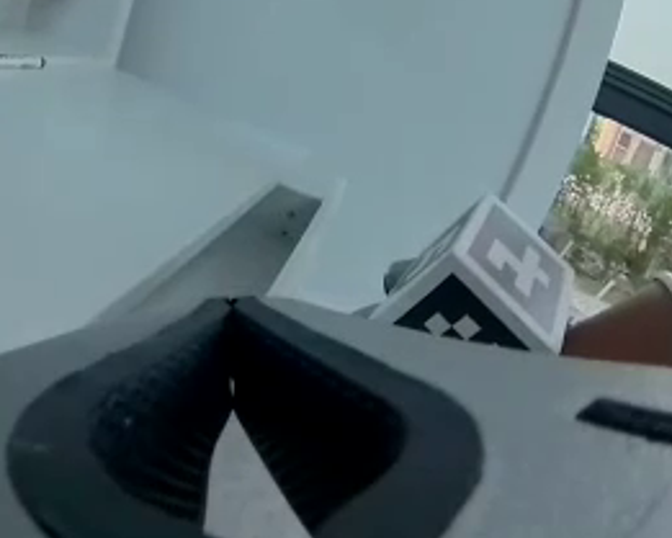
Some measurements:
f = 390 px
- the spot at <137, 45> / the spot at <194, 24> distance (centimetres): 17.1
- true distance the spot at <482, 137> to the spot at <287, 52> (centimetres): 44.6
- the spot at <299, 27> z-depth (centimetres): 69.7
